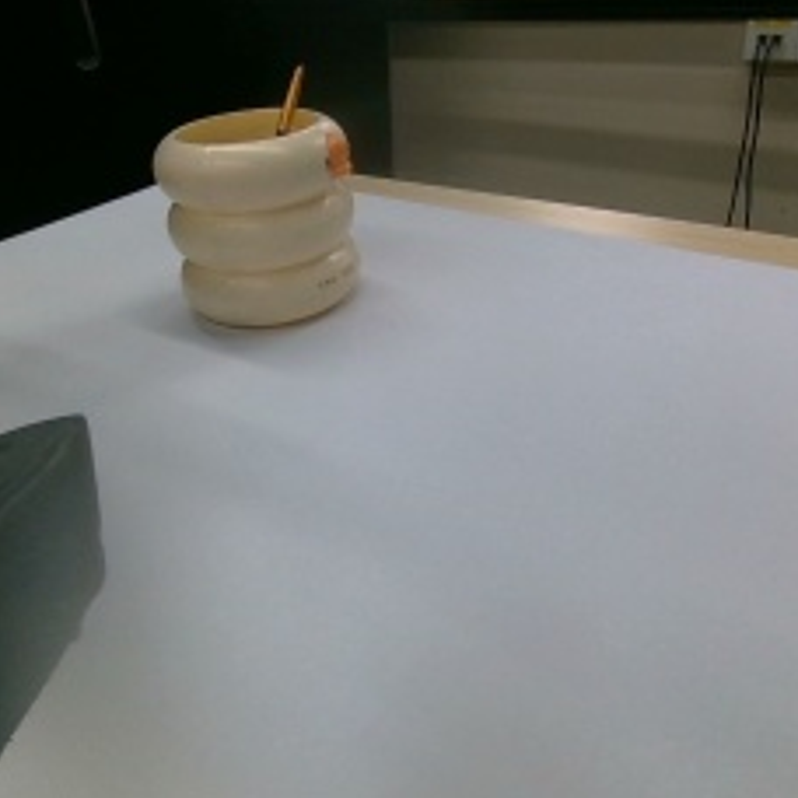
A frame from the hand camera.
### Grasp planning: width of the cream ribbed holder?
about 0.096 meters

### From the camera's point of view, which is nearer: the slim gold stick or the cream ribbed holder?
the cream ribbed holder

